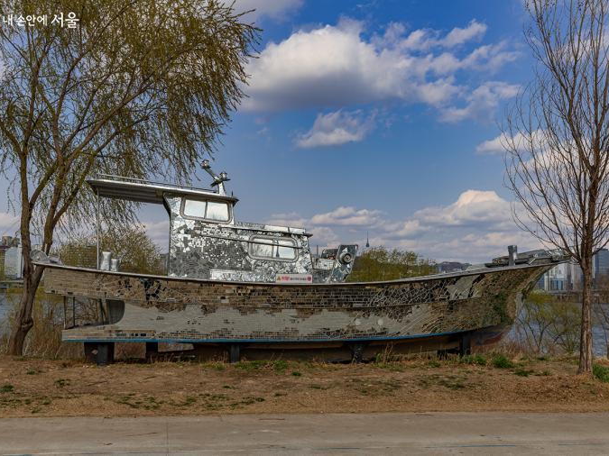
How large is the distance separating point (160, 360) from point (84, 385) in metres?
3.16

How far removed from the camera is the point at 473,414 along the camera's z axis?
29.3ft

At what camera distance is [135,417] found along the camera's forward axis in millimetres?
8294

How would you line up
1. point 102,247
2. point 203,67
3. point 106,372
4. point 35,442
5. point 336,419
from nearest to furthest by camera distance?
point 35,442, point 336,419, point 106,372, point 203,67, point 102,247

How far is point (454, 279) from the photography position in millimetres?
14118

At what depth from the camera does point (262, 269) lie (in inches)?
561

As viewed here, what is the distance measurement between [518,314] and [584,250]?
4.93 metres

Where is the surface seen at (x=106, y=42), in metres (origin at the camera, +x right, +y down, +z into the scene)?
(-5.03, -4.72, 14.91)

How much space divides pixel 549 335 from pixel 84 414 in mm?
37318

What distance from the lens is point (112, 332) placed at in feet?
42.9

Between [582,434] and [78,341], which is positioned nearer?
[582,434]

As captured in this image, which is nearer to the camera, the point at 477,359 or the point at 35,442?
the point at 35,442

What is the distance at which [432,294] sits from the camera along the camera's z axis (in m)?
14.1

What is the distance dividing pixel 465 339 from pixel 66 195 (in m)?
11.1

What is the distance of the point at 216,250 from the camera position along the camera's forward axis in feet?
46.3

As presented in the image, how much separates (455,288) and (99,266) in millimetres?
8634

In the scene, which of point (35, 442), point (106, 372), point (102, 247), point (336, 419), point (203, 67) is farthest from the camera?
point (102, 247)

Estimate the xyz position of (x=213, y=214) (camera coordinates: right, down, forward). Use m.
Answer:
(-2.23, -0.32, 14.33)

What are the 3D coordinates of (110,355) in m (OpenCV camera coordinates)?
(-4.45, 2.93, 13.44)

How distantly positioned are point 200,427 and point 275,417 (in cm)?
118

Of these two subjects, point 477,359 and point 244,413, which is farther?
point 477,359

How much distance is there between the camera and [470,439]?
24.2 feet

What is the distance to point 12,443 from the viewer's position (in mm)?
6822
